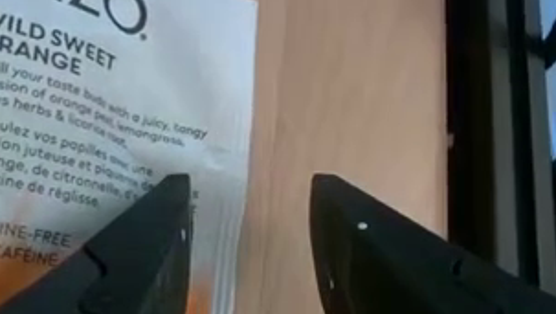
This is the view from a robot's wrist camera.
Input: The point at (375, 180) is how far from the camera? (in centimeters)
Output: 12.8 centimeters
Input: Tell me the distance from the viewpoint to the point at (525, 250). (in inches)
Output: 5.8 inches
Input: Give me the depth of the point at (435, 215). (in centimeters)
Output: 13.7 centimeters
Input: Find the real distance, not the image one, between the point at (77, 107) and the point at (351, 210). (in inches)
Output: 1.8 inches
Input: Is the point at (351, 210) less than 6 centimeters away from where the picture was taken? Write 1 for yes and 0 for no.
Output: 0
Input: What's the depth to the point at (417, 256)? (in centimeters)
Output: 7.7 centimeters
